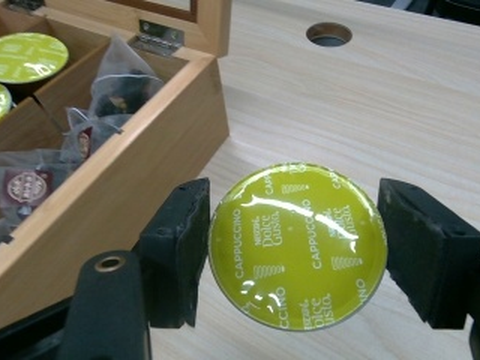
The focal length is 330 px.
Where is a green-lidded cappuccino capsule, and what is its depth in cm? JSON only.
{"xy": [297, 239], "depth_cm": 8.1}
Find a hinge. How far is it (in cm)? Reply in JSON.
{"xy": [161, 39], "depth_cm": 22.5}
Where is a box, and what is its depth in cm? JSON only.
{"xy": [89, 221], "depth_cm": 16.3}
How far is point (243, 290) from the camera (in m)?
0.079
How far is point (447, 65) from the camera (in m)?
0.318
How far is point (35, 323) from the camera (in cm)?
6.1
